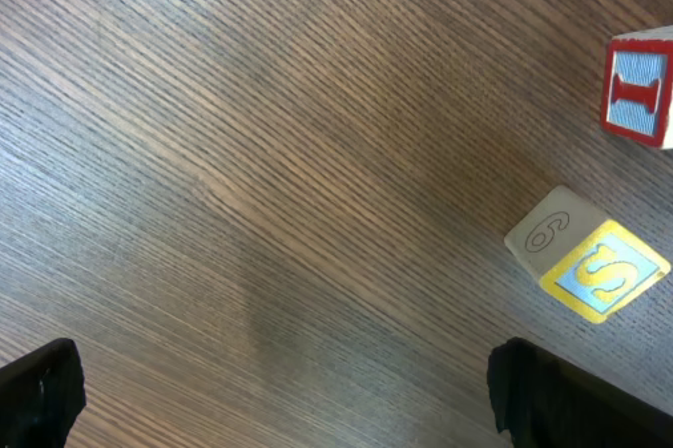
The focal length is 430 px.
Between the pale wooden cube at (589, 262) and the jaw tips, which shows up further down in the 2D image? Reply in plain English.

The jaw tips are further down in the 2D image.

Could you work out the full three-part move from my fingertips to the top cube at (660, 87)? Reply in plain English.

The arm brings its fingertips to the top cube at (660, 87) by translating the gripper 4.0 inches right, 2.0 inches up and 2.0 inches forward.

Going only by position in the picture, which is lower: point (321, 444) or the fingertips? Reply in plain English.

Point (321, 444) is lower in the picture.

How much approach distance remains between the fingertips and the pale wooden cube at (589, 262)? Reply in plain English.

Along the tool axis, the pale wooden cube at (589, 262) sits beyond the tool tip by 1.7 inches.

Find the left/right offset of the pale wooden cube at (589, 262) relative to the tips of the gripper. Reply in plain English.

The arm's lateral step to align the jaws with the pale wooden cube at (589, 262) is 3.7 inches right.

